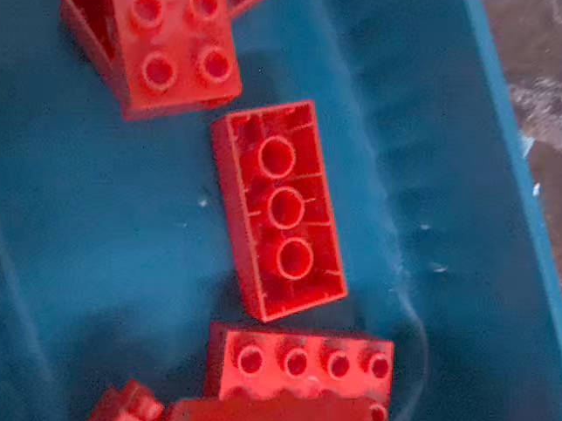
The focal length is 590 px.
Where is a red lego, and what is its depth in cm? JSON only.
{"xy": [271, 169], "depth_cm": 20.0}
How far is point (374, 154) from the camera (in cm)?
23.0
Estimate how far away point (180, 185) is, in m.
0.204
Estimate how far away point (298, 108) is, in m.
0.200
